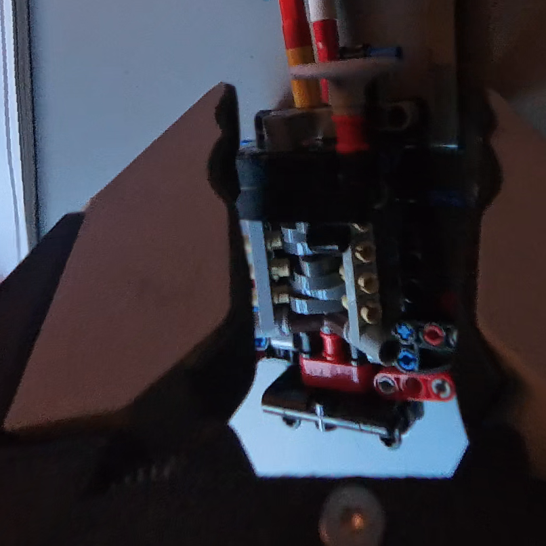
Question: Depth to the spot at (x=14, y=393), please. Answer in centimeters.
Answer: ~7.5 cm

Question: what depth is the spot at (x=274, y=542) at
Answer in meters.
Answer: ~0.056 m

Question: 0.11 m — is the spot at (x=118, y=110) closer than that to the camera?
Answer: no

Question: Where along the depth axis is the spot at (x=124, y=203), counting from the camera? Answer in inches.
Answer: ~3.9 in

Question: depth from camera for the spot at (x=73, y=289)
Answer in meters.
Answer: ~0.086 m

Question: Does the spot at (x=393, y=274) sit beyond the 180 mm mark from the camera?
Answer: no

